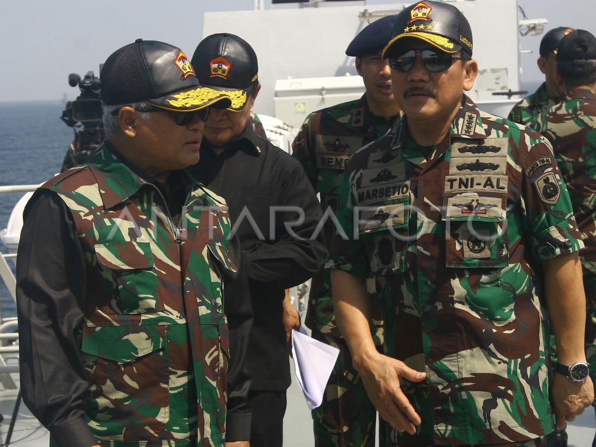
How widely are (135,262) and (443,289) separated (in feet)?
3.04

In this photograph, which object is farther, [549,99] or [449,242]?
[549,99]

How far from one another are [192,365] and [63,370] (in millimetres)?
362

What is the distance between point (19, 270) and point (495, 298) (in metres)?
1.35

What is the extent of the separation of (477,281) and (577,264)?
327 millimetres

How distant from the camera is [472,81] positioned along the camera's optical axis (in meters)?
2.64

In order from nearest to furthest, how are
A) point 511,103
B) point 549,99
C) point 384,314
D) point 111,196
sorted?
point 111,196 → point 384,314 → point 549,99 → point 511,103

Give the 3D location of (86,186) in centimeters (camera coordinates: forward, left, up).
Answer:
(221, 58, 10)

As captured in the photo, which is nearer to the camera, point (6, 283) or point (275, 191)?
point (275, 191)

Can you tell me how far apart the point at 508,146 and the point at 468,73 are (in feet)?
1.06

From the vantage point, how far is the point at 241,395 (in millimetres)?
2477

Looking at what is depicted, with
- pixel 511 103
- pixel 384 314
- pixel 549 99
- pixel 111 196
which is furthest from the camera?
pixel 511 103

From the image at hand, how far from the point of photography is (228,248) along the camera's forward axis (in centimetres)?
245

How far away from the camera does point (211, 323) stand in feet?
7.48

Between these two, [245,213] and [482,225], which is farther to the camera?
[245,213]

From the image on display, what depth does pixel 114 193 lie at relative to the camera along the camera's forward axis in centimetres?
222

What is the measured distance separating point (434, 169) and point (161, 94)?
0.88 meters

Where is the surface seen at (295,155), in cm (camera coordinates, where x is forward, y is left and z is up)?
(386, 1, 33)

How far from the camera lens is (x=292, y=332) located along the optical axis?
10.3 feet

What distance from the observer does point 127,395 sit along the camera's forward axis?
2.16m

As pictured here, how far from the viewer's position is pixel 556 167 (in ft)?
8.07

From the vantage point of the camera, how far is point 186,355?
2.23 m

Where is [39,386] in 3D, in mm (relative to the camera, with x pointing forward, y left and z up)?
(2033, 652, -411)
